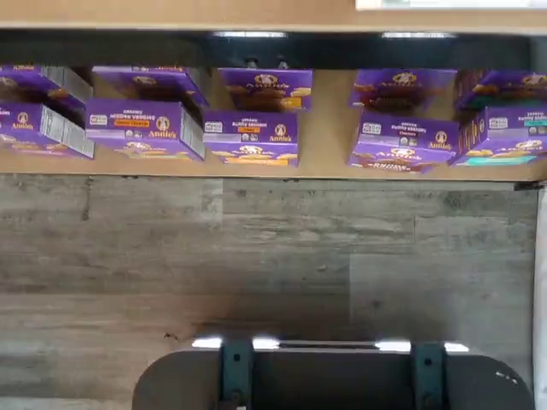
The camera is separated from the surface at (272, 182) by 0.979 metres.
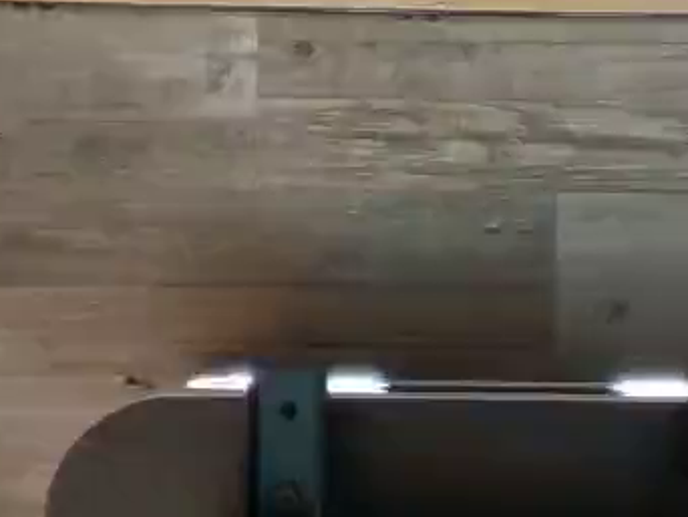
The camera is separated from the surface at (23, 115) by 0.993 metres.
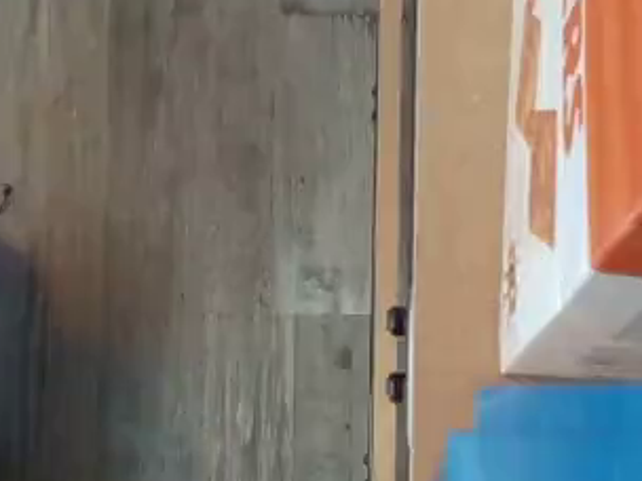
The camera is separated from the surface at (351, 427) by 1.019 metres.
